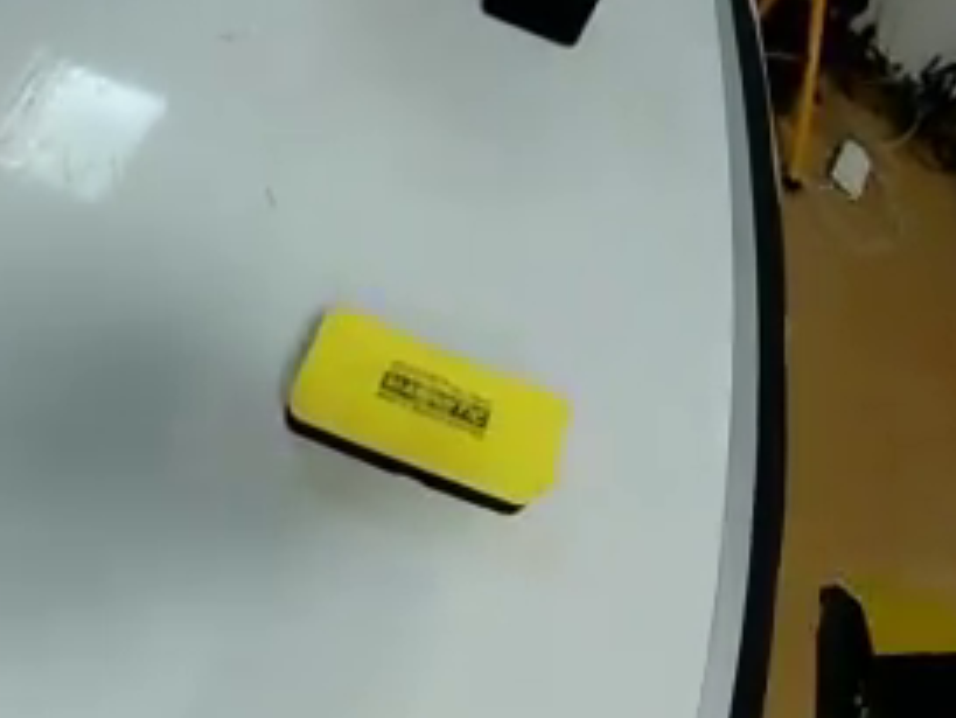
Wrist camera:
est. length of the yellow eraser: 4.3in
